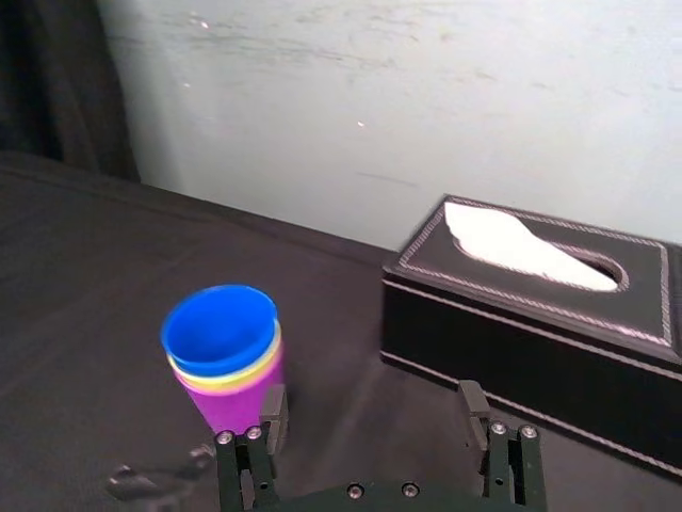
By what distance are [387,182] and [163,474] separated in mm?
564

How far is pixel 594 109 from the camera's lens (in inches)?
20.32

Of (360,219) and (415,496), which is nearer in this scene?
(415,496)

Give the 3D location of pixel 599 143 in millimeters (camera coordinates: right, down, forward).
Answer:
(326, -153, 533)

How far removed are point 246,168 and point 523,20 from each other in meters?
0.574

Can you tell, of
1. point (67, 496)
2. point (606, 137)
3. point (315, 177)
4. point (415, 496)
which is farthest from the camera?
point (315, 177)

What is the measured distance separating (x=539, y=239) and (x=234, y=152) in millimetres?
721

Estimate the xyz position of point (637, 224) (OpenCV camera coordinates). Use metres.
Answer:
(0.394, -0.052, 0.560)

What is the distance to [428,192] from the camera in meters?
0.695

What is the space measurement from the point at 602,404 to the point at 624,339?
0.051m

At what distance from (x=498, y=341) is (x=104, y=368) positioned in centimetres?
31.3

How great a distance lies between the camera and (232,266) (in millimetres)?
459

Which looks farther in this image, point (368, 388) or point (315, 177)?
point (315, 177)

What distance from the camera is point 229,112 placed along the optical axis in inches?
32.41

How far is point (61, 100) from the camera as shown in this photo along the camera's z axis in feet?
2.644

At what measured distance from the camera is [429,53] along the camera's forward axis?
579mm

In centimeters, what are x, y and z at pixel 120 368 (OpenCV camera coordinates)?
(-18.7, 8.8, 34.8)

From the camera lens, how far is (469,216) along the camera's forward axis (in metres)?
0.306

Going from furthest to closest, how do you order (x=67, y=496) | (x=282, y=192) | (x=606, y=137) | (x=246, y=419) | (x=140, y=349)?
(x=282, y=192) > (x=606, y=137) > (x=140, y=349) > (x=67, y=496) > (x=246, y=419)

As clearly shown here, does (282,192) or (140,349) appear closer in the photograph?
(140,349)

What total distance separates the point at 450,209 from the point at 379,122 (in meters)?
0.408

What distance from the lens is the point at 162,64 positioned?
0.846 meters

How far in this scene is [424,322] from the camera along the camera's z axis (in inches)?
11.63
